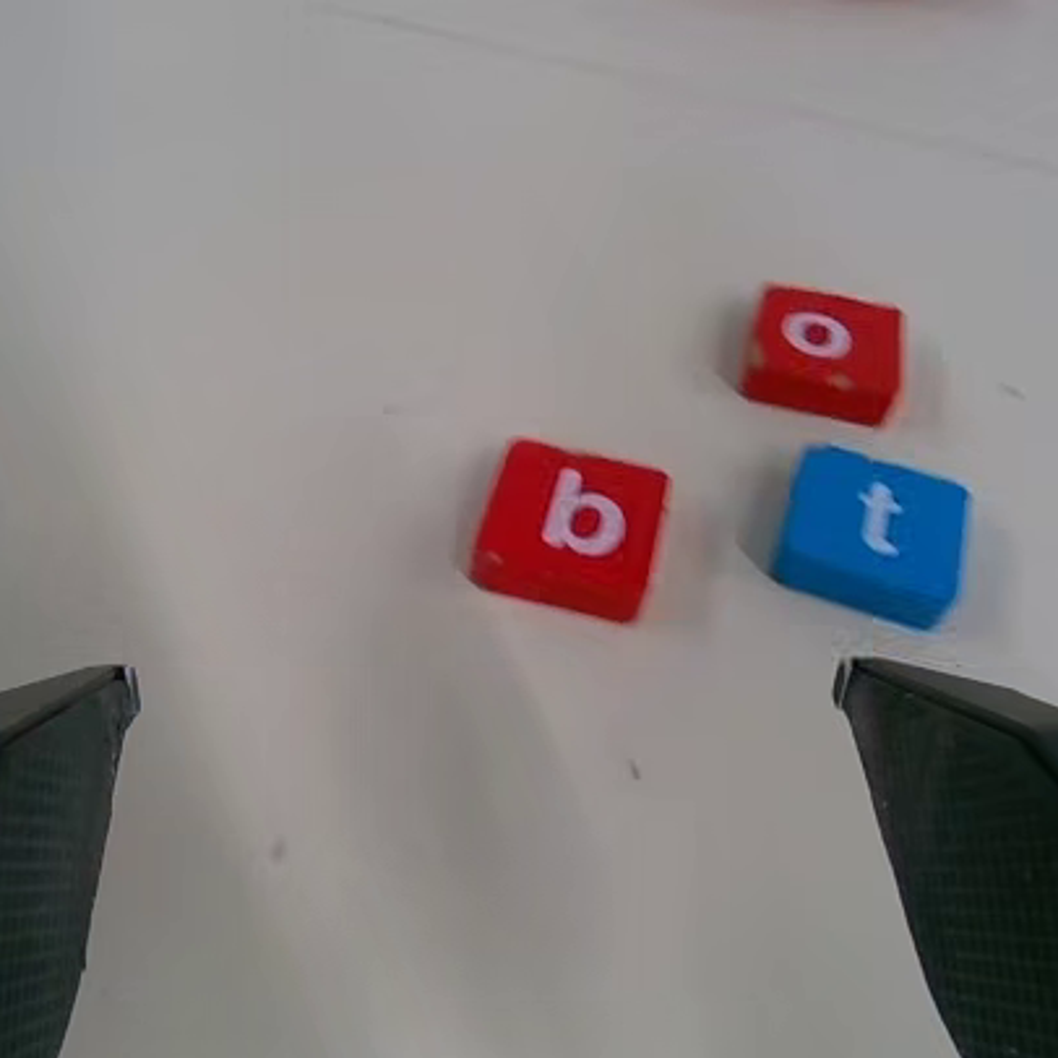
width of the small blue tile ... 3.1 cm
